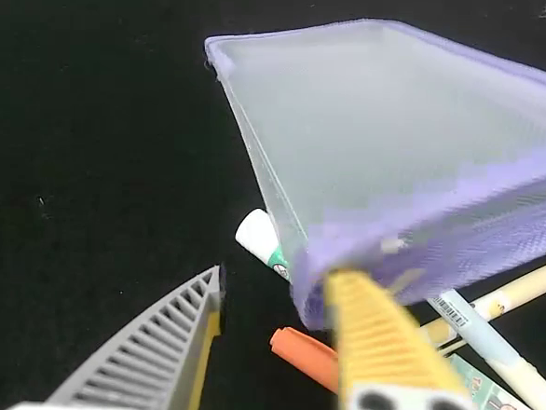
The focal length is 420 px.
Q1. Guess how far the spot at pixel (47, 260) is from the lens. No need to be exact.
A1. 204 mm

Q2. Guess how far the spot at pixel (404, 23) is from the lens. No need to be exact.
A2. 313 mm

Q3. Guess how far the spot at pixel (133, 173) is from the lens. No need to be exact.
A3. 234 mm

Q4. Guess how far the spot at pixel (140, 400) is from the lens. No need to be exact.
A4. 76 mm

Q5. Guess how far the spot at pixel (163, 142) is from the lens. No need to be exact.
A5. 248 mm

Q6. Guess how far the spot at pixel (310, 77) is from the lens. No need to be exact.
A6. 265 mm

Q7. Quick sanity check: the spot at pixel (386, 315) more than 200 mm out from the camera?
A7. no

